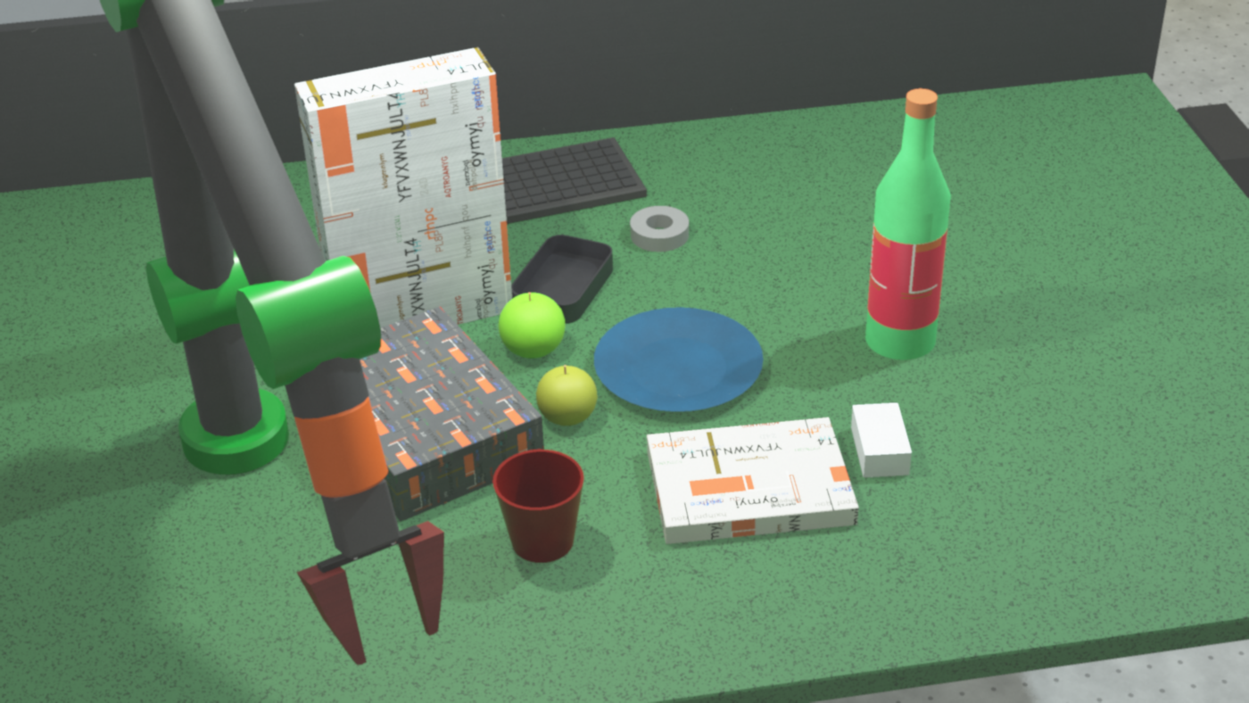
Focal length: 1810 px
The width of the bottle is 0.07 metres.
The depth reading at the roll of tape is 2.11 metres.
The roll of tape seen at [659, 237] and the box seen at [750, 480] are 0.44 metres apart.
